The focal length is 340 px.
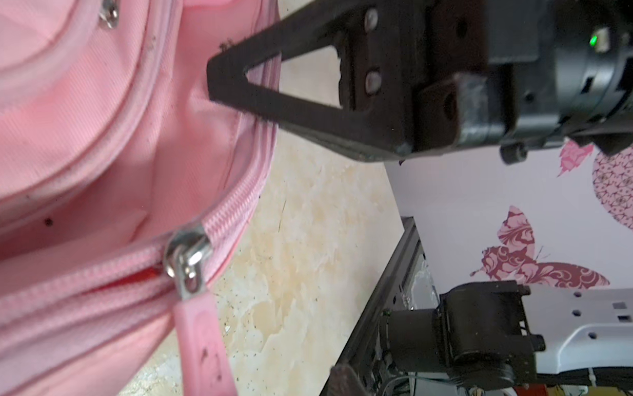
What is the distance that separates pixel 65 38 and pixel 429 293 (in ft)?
2.265

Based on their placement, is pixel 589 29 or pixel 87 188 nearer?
pixel 87 188

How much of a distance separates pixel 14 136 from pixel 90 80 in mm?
27

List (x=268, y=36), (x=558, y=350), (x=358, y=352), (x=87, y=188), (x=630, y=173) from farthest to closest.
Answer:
1. (x=630, y=173)
2. (x=358, y=352)
3. (x=558, y=350)
4. (x=268, y=36)
5. (x=87, y=188)

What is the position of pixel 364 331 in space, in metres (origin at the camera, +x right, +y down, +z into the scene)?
(0.052, 0.142, 0.403)

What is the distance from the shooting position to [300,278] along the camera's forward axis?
315 millimetres

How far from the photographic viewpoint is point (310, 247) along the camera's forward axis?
13.57 inches

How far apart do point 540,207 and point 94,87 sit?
68.6 centimetres

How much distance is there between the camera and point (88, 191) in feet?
0.322

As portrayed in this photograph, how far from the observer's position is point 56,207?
0.291 feet

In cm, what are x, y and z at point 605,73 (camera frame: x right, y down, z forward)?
(10.1, -4.1, 13.7)

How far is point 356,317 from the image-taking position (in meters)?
0.399

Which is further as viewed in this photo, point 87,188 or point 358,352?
point 358,352

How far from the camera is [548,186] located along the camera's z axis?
2.021ft

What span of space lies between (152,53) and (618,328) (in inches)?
15.45

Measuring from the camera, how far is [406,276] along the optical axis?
1.872ft

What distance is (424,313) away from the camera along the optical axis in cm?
40.9

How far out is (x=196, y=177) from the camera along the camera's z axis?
4.64 inches

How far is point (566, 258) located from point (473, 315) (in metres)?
0.383

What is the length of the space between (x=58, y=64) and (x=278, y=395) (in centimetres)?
24.2

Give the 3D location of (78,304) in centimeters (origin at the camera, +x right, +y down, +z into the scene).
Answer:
(-5.0, 2.1, 6.6)

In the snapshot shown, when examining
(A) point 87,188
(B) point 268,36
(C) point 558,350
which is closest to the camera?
(A) point 87,188
